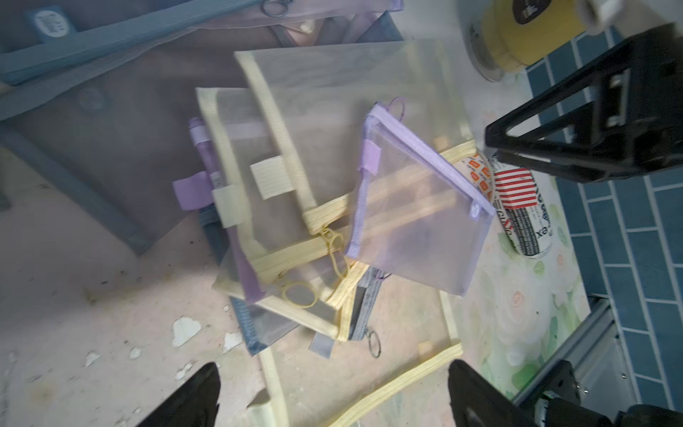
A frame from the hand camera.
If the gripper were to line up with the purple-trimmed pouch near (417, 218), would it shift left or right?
The answer is right.
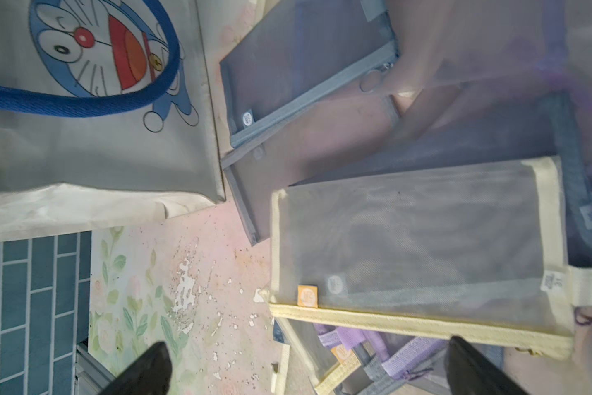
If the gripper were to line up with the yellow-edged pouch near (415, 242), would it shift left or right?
The answer is right.
